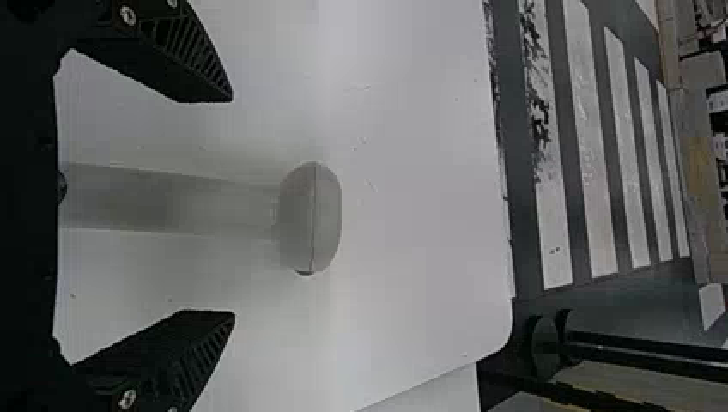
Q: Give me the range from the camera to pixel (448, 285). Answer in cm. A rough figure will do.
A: It's roughly 38 cm from the lens.
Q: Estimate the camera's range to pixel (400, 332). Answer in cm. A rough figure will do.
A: I'd say 33 cm.
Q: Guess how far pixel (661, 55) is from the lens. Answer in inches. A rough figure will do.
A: About 195 in from the camera.
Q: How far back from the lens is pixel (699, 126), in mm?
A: Estimated at 5543 mm.
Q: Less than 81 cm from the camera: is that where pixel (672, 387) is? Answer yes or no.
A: no
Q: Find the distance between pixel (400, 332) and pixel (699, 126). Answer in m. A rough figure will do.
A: Approximately 7.28 m.
